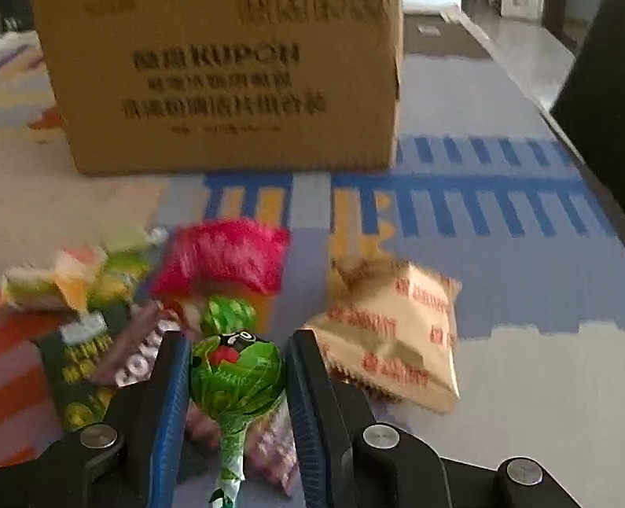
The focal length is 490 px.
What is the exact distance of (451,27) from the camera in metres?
0.584

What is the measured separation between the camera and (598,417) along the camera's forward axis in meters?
0.188

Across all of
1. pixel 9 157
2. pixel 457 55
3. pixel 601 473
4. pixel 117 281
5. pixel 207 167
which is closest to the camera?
pixel 601 473

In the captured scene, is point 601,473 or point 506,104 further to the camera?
point 506,104

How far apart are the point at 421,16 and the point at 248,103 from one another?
461 mm

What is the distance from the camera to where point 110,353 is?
0.183 meters

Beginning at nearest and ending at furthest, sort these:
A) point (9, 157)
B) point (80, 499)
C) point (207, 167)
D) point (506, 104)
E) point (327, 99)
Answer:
point (80, 499) < point (327, 99) < point (207, 167) < point (9, 157) < point (506, 104)

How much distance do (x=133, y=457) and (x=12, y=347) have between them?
0.197m

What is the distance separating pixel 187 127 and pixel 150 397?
0.249 m

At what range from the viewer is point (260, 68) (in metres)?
0.272

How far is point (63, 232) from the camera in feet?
0.938

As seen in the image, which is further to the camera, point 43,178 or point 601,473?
point 43,178

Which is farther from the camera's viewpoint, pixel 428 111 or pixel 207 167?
pixel 428 111

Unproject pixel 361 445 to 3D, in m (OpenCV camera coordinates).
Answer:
(0.009, 0.031, 0.075)

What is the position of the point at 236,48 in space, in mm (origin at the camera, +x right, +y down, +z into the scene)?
(-42, -120, 263)

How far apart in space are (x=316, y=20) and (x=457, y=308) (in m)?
0.173

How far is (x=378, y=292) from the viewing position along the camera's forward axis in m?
0.195

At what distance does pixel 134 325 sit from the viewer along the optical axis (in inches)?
7.56

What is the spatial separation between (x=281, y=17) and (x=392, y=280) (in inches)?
6.27

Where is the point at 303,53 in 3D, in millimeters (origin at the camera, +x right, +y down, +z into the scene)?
(-3, -116, 265)

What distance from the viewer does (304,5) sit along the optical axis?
0.244 metres

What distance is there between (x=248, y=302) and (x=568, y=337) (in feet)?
0.536

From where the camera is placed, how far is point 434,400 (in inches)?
7.14
